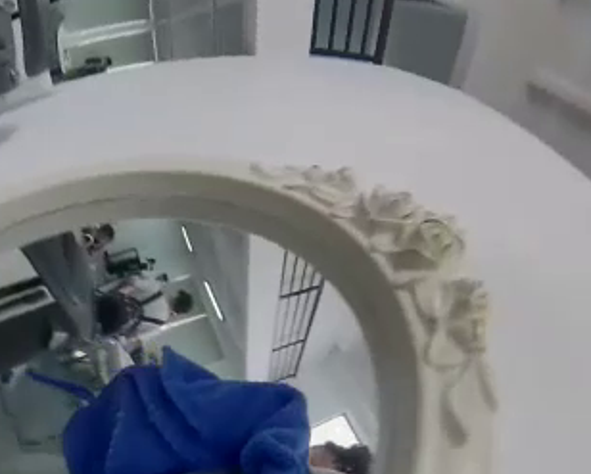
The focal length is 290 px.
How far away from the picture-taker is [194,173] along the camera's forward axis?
0.310m

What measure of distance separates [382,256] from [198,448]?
7.14 inches

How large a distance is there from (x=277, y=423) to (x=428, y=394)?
3.56 inches

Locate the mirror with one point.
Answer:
(129, 267)

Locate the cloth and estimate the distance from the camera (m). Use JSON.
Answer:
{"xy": [206, 438], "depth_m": 0.084}

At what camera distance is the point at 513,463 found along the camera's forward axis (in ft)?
0.347

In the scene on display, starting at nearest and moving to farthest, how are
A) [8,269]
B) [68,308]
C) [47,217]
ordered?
[47,217] → [8,269] → [68,308]

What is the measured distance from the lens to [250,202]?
0.302 m

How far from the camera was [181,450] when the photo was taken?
80mm

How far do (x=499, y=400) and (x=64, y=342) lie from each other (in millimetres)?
1172

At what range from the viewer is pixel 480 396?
12.8 centimetres

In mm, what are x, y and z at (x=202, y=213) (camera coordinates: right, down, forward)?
(-106, -29, 334)

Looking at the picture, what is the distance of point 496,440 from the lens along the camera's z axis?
11.2 centimetres

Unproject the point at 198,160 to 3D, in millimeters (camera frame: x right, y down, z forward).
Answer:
(-107, -90, 328)

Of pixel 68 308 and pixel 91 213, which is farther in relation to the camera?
pixel 68 308

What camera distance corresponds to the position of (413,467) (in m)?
0.102

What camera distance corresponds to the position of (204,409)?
90 millimetres

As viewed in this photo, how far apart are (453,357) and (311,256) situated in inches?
6.25

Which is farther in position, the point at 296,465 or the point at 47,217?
the point at 47,217
